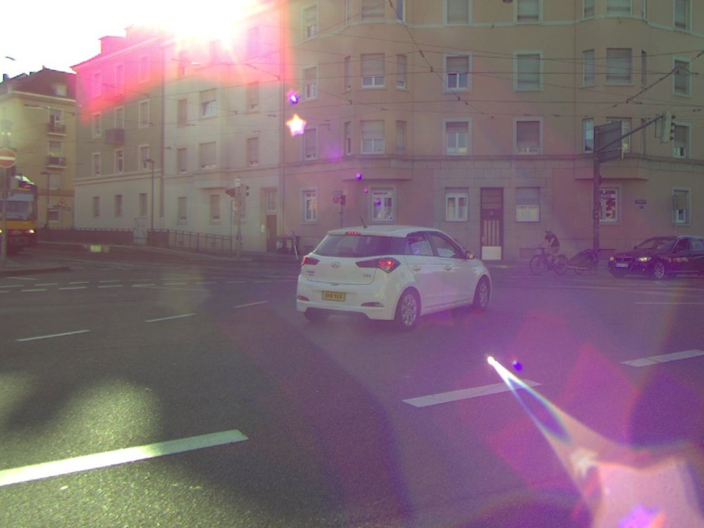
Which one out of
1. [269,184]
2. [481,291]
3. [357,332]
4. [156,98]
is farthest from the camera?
[156,98]

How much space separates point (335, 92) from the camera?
113 ft

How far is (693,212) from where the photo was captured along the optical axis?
33779mm

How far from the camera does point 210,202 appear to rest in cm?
4366

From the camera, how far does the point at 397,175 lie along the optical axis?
33.8m

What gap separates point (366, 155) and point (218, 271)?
1706 centimetres

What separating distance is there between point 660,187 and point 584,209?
4590 millimetres

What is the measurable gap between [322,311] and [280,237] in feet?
92.7

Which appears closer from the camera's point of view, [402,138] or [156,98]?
[402,138]

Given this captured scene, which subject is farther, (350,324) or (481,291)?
(481,291)

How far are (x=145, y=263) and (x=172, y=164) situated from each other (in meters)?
27.3

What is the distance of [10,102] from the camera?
68391mm

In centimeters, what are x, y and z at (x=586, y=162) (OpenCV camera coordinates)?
(1196, -494, 3149)

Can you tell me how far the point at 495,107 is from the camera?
3268cm

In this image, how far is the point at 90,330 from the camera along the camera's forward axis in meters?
8.26

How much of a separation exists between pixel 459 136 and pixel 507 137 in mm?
4475

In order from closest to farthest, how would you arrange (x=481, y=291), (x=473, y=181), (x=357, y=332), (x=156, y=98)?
(x=357, y=332)
(x=481, y=291)
(x=473, y=181)
(x=156, y=98)

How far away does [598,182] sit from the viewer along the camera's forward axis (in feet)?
105

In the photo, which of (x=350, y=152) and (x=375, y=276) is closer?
(x=375, y=276)

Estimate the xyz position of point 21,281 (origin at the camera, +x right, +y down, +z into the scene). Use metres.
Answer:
(-7.32, 0.35, 14.84)

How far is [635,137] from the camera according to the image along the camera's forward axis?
31.1 meters

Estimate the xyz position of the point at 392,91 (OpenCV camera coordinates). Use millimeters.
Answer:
(2120, -8683, 32872)

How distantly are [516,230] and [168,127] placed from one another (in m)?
27.0
